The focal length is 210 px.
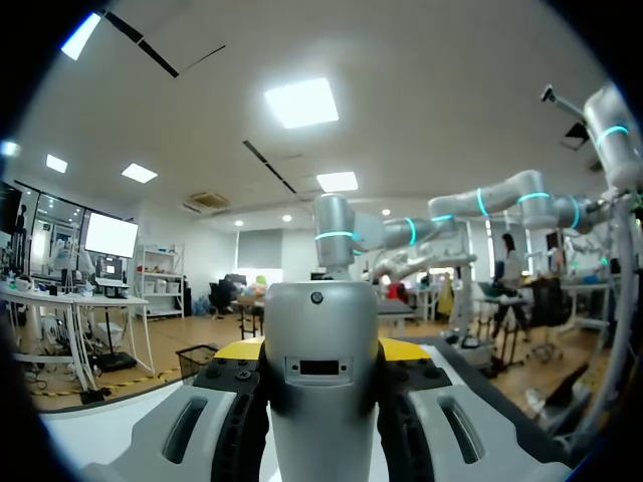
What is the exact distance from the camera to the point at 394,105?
172.4 centimetres

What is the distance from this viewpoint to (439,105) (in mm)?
1590

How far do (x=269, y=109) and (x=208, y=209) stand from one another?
3.491m

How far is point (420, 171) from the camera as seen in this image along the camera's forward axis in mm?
2983

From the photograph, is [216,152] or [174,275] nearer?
[216,152]

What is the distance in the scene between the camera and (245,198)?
4042 millimetres

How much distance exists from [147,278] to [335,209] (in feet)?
15.903

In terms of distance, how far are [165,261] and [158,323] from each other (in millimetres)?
1668

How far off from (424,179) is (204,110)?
3357 millimetres

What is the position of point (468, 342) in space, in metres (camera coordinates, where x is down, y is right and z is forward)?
(0.943, 1.419, 1.624)

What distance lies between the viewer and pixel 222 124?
1871mm

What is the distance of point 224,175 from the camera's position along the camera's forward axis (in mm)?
3015

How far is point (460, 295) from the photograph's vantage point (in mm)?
1967

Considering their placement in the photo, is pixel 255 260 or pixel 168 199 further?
pixel 255 260

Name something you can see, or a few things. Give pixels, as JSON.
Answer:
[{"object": "probe", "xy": [322, 342]}]

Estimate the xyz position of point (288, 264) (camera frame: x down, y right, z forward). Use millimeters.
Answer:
(431, -1003, 5636)

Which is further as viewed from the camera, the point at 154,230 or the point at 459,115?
the point at 154,230

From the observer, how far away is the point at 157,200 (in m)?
3.527
